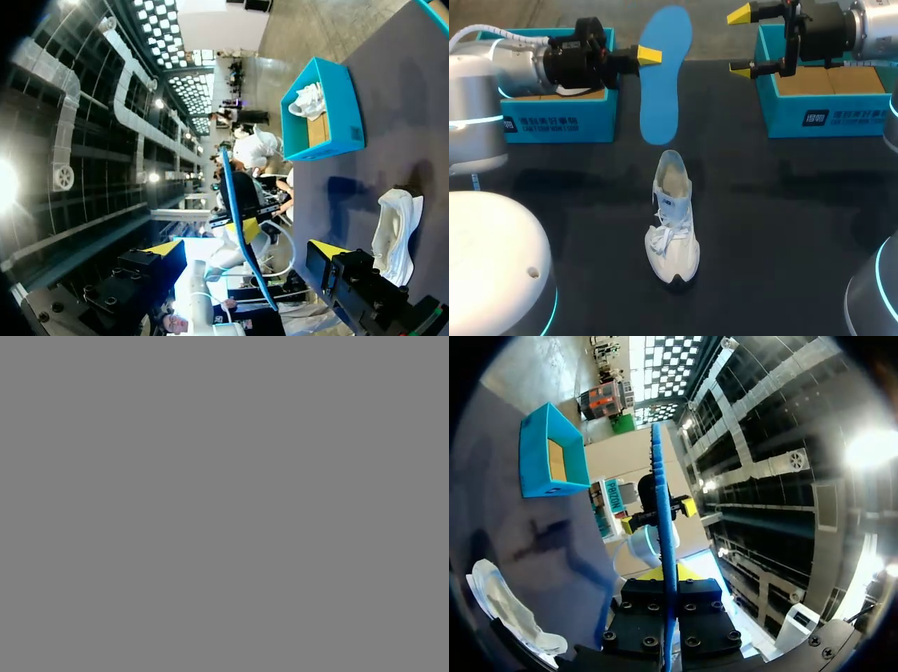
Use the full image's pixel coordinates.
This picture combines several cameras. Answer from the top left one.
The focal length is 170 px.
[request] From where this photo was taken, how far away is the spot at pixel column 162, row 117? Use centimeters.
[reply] approximately 715 centimetres
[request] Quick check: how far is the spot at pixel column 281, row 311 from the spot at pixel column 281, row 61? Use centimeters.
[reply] approximately 402 centimetres
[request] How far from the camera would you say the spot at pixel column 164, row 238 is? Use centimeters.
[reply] approximately 672 centimetres
